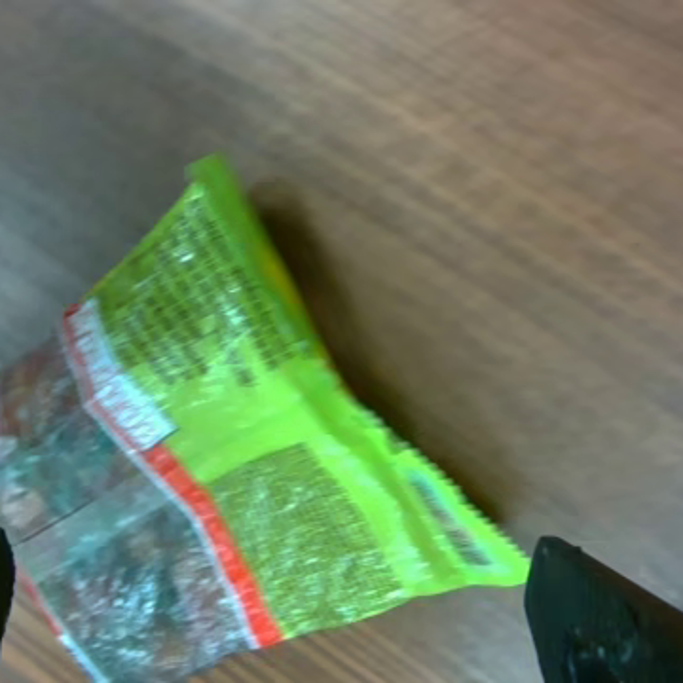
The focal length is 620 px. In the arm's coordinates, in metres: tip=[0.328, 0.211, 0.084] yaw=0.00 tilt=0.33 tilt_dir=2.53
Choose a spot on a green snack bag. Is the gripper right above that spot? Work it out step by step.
Green snack bag: pixel (222, 513)
Where the gripper would land: (346, 407)
Gap right in the image: about -0.035 m
Gap up in the image: about -0.037 m
Image right, in the arm's axes = (cos(yaw), sin(yaw)) = (cos(0.00), sin(0.00)) = (1.000, 0.000)
Image up, in the arm's axes = (-sin(yaw), cos(yaw)) = (0.000, 1.000)
Move = gap right * image right + gap up * image up = -0.035 * (1.000, 0.000) + (-0.037) * (0.000, 1.000) = (-0.035, -0.037) m
New position = tip + move = (0.328, 0.211) + (-0.035, -0.037) = (0.293, 0.174) m
Distance to move = sqrt((-0.035)^2 + (-0.037)^2) = 0.051 m
Lined up (within 0.02 m)? 0.051 >= 0.02, so no
